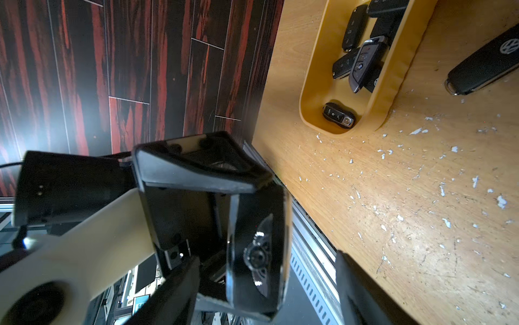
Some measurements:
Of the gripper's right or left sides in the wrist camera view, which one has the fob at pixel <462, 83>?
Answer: right
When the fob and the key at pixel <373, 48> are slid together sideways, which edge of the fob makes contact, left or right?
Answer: left
